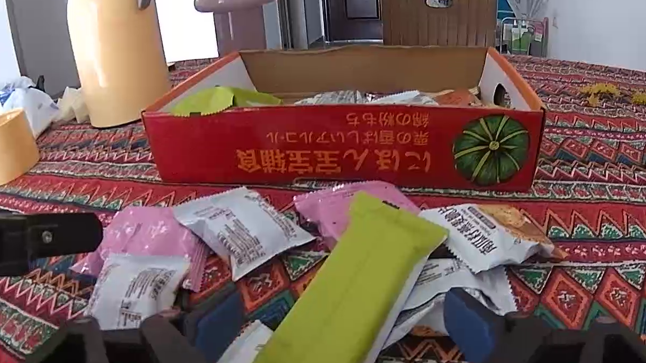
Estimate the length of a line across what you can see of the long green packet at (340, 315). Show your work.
Physical span ≈ 3.8 cm
Edge pixels: (303, 291), (377, 340)
Span in the image = √((377 - 303)² + (340 - 291)²) = 89 px
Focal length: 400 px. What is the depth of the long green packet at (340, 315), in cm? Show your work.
Depth = focal length × physical span / span in the image = 400 × 3.8 / 89 = 17.1 cm
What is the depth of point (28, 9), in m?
2.570
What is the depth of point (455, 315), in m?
0.122
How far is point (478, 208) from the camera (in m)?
0.230
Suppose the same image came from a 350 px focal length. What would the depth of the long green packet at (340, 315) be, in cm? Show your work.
Depth = focal length × physical span / span in the image = 350 × 3.8 / 89 = 14.9 cm
